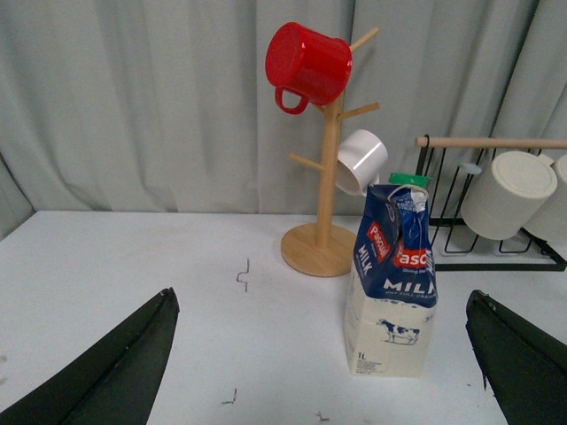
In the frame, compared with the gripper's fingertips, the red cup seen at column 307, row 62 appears higher.
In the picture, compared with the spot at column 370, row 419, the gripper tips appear higher.
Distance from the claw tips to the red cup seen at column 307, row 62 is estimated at 11.9 in.
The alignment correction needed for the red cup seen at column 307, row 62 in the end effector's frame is 0.6 in to the right and 1.1 in up.
